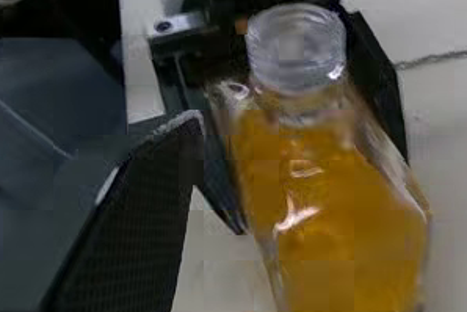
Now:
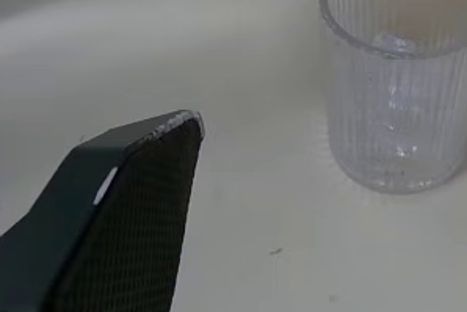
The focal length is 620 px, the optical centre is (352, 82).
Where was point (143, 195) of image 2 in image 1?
on the gripper
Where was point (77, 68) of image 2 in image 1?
hidden
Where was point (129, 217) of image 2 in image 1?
on the gripper
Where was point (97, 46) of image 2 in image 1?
hidden
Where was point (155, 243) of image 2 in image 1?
on the gripper
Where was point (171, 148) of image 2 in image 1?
on the gripper
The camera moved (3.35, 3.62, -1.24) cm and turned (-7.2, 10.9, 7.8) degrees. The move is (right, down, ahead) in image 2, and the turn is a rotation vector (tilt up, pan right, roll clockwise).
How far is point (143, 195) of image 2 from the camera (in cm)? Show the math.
Match in image 1: it moves with the camera, so can't triangulate
Depth by eye ≈ 7.7 cm
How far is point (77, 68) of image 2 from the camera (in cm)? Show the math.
Match in image 1: hidden, so can't triangulate
Depth by eye ≈ 33.2 cm
